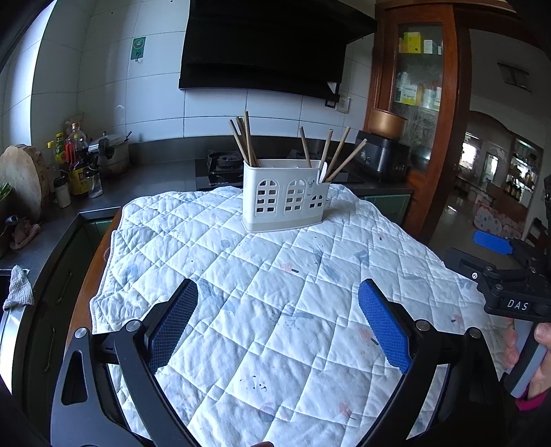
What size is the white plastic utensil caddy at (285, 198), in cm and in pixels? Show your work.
Physical size ≈ 15.6 cm
Edges: (285, 159), (285, 229)
Size in the image = 229 − 159 = 70 px
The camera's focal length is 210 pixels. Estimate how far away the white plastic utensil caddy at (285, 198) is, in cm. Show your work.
Depth = focal length × physical size ÷ size in the image = 210 × 15.6 ÷ 70 = 46.8 cm
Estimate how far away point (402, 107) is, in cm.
105.3
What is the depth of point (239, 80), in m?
0.870
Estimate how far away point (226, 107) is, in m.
0.976
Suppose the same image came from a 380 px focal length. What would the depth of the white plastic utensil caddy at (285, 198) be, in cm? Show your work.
Depth = focal length × physical size ÷ size in the image = 380 × 15.6 ÷ 70 = 84.7 cm
